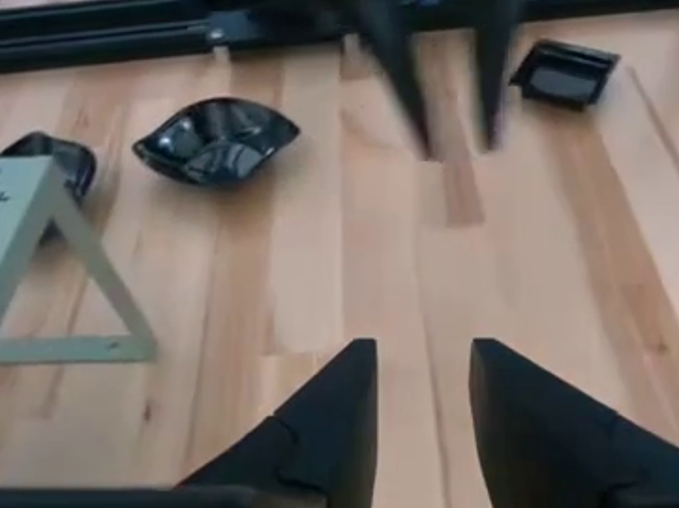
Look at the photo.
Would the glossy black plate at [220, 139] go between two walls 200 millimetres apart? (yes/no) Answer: yes
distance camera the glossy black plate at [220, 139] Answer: 409 millimetres
